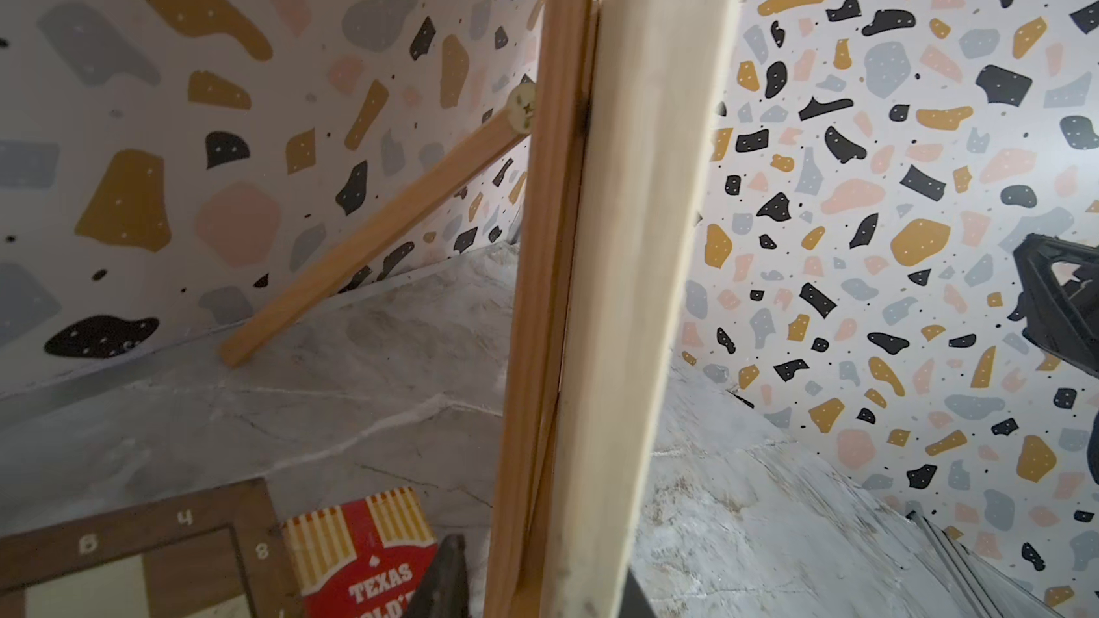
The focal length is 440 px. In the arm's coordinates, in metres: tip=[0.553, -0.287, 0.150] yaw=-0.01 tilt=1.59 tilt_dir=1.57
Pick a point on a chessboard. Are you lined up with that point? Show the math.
Chessboard: pixel (86, 611)
Spot straight below the gripper: below the picture
Error right in the picture: about -0.101 m
Error up in the picture: about 0.017 m
Picture right, in the arm's axes = (cos(yaw), sin(yaw)) = (cos(-0.01), sin(-0.01)) = (1.000, -0.010)
Picture up, in the arm's axes = (-sin(yaw), cos(yaw)) = (0.010, 1.000)
Move = error right * picture right + error up * picture up = -0.101 * (1.000, -0.010) + 0.017 * (0.010, 1.000) = (-0.101, 0.018) m
Target = tip + move = (0.553, -0.287) + (-0.101, 0.018) = (0.452, -0.269) m
Length of the move = sqrt((-0.101)^2 + 0.018^2) = 0.103 m
Lined up (within 0.02 m)? 0.103 >= 0.02, so no
